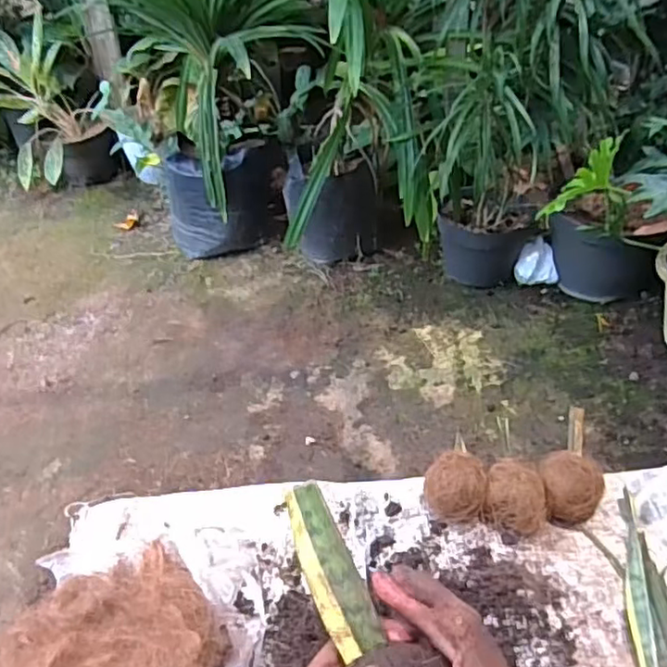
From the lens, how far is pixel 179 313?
1.43m

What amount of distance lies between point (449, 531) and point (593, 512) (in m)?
0.22

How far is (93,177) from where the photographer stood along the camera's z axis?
1.97 metres

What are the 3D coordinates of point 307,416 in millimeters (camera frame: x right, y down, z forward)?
(-49, 153, 1158)

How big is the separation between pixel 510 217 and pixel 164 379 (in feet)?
2.76

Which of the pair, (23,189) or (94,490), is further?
(23,189)

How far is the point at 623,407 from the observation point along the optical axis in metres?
1.14

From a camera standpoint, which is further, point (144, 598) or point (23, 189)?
point (23, 189)

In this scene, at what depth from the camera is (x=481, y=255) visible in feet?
4.51

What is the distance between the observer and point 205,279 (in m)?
1.52

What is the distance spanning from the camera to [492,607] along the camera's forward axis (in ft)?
2.84

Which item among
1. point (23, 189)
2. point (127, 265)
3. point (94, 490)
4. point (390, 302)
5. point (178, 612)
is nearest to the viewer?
point (178, 612)

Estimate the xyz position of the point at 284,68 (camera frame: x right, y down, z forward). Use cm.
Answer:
(-18.4, -100.3, 237.1)

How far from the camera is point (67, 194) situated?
6.307 feet

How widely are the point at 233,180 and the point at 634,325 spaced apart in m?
0.95

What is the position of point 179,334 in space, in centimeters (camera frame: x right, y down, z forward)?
(-33.8, 0.3, 137.6)

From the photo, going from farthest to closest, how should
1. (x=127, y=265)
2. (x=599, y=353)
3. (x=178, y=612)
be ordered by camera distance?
(x=127, y=265) → (x=599, y=353) → (x=178, y=612)

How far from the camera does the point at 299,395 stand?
1.21 m

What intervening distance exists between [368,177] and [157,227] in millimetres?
623

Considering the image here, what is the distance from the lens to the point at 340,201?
143.7 centimetres

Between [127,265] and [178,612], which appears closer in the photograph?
[178,612]

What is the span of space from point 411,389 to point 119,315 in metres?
0.70

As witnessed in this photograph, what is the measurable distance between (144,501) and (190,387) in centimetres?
27.5
